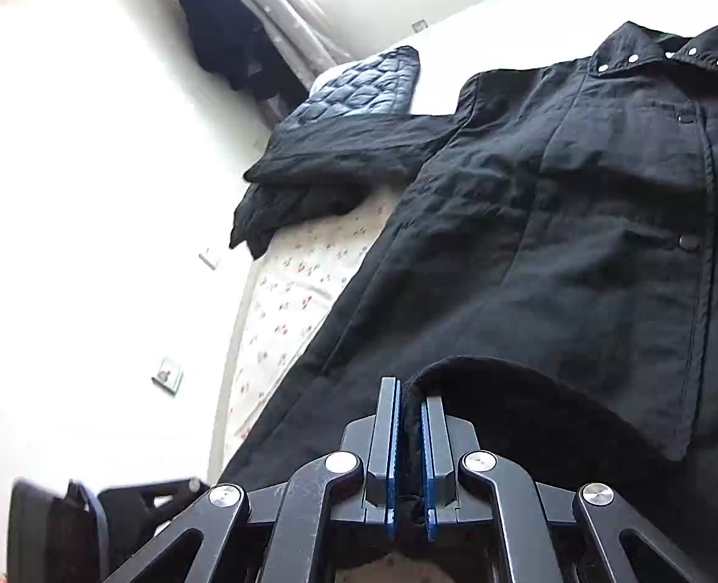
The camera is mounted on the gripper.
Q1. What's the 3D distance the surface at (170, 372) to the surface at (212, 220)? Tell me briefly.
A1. Around 79.3 cm, point to point.

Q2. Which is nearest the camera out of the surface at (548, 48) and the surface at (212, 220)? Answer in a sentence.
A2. It's the surface at (548, 48).

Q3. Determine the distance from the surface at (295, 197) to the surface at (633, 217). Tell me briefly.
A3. Somewhere around 48.0 cm.

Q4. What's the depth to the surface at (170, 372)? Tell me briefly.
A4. 127.1 cm or so.

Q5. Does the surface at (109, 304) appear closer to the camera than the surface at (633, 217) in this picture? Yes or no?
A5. no

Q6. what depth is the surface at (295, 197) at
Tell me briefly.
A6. Roughly 58.8 cm from the viewpoint.

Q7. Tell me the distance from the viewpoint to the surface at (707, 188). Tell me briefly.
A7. About 19.8 cm.

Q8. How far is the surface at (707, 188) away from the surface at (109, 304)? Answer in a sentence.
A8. That's roughly 153.3 cm.

